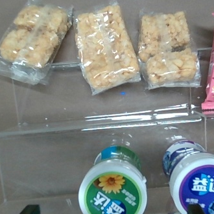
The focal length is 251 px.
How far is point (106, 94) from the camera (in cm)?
35.8
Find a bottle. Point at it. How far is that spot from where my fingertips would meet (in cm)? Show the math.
Where the fingertips would meet: pixel (116, 206), depth ≈ 15.5 cm
Bottle: pixel (114, 193), depth ≈ 19.7 cm
Forward = object depth - fingertip depth = 19.7 - 15.5 = 4.2 cm
Right of the fingertips ≈ -0.4 cm
Down from the fingertips ≈ 0.4 cm
Total distance = √(forward² + right² + down²) = √(4.2² + (-0.4)² + 0.4²) = 4.2 cm
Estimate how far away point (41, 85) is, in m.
0.357
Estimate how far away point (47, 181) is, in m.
0.369
